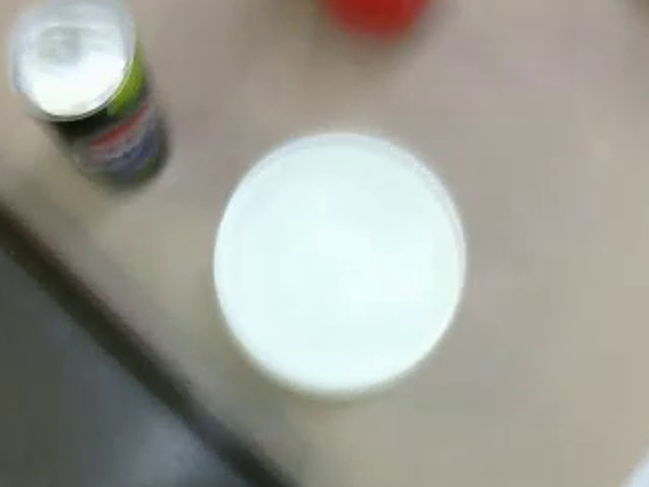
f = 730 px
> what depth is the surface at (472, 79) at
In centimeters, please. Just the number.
42.2
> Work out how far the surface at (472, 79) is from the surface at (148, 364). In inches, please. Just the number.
9.7
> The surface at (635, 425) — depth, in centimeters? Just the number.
39.9
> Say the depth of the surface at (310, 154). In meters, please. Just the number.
0.339
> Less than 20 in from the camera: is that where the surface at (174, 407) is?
yes
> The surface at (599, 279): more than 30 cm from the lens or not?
yes
